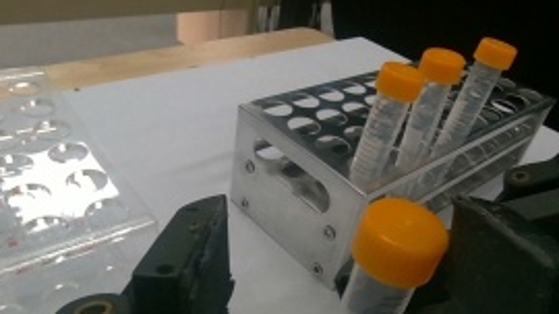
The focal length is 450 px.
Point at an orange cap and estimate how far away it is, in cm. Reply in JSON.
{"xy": [402, 238], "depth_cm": 10.1}
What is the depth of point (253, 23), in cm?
180.0
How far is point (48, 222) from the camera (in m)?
0.18
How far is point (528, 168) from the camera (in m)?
0.15
